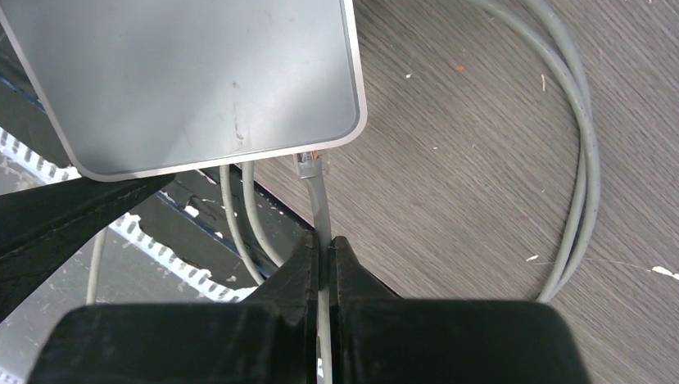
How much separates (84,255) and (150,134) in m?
0.29

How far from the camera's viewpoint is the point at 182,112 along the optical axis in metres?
0.11

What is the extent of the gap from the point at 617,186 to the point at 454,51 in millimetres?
135

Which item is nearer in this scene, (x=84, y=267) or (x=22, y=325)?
(x=84, y=267)

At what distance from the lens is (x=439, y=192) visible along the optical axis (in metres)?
0.25

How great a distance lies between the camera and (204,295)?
1.063 ft

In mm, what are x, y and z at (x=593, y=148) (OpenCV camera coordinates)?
(148, -25, 208)

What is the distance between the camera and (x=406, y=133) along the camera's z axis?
9.08 inches

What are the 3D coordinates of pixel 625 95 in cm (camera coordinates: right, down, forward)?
(16.2, -5.5, 20.2)

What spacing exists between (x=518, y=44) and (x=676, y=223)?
0.16m

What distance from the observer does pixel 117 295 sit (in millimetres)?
343

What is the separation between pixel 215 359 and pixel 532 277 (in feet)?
0.93

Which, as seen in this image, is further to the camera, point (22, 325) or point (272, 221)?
point (22, 325)

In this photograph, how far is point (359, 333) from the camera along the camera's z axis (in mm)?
34

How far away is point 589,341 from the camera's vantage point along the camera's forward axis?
0.924 feet

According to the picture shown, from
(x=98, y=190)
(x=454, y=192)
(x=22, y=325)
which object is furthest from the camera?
(x=22, y=325)

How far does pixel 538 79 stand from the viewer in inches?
8.07

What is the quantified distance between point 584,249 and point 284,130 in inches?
9.06

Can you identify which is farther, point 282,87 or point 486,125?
point 486,125

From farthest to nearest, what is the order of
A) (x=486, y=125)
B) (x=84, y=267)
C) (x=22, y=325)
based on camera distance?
(x=22, y=325) > (x=84, y=267) > (x=486, y=125)

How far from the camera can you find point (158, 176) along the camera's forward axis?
0.13 m

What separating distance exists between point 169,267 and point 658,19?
37.7cm

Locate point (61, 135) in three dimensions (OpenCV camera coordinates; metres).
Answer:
(-0.092, -0.019, 0.114)
